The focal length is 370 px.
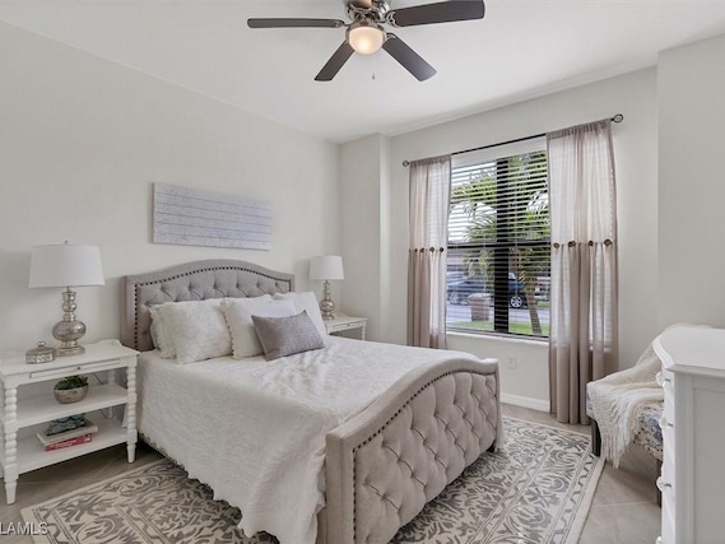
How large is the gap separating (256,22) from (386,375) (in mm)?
1974

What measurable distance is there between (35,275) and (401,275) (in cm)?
312

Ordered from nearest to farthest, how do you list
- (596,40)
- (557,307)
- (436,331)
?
(596,40), (557,307), (436,331)

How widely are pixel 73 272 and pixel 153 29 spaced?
1602mm

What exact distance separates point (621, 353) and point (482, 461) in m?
1.48

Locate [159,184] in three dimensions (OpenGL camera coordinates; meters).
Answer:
(-1.62, 0.70, -2.98)

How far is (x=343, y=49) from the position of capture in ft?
6.95

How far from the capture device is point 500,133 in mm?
3521

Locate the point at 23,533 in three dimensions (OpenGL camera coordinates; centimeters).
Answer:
(-160, -124, -177)

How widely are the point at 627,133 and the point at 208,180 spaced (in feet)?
11.5

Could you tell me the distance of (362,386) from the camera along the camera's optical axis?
6.20 feet

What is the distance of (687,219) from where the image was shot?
2.45m

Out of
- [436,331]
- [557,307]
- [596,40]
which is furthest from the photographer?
[436,331]

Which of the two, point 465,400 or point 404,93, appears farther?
point 404,93

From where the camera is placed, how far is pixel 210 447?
195 cm

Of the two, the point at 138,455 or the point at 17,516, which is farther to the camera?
the point at 138,455

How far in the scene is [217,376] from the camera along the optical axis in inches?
83.1

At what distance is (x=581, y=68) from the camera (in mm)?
2802

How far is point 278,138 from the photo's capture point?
3.88m

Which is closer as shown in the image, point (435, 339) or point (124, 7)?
point (124, 7)

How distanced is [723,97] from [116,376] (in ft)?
15.0

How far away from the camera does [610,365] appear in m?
2.85

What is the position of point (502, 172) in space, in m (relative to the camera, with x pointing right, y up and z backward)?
(1.37, 0.97, -3.58)
